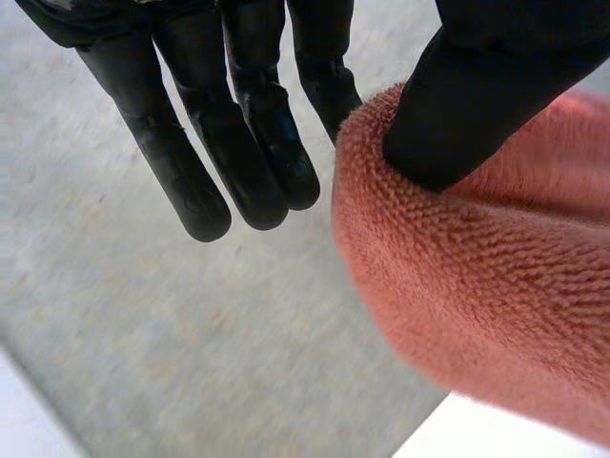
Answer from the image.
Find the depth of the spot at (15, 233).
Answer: About 28.0 in.
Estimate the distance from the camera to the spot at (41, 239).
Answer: About 28.1 in.
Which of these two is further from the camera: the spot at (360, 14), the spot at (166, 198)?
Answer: The spot at (360, 14).
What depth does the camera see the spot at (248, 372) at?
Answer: About 27.8 in.
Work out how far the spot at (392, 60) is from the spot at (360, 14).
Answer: About 5.3 in.
